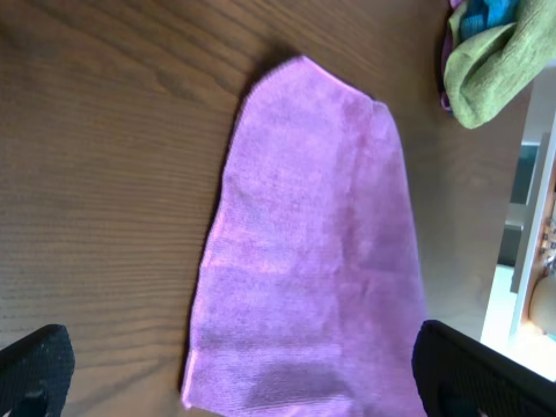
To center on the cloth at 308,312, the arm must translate right.
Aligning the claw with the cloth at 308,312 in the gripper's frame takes 0.07 metres right and 0.18 metres down.
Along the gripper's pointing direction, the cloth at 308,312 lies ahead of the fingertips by 0.21 metres.
